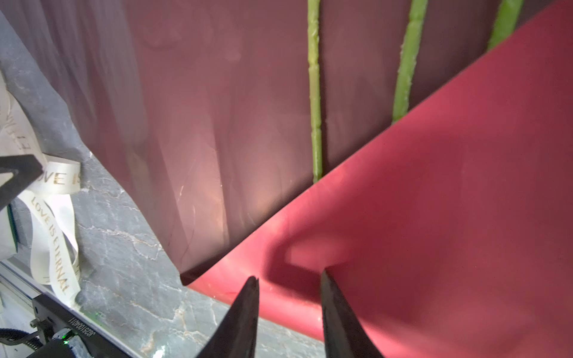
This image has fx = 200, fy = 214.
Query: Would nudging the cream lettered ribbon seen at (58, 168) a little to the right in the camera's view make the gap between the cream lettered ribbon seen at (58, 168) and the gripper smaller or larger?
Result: smaller
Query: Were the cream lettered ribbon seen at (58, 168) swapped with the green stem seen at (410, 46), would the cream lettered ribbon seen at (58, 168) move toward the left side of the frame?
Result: no
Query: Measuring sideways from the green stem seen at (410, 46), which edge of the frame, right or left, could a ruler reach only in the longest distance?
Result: left
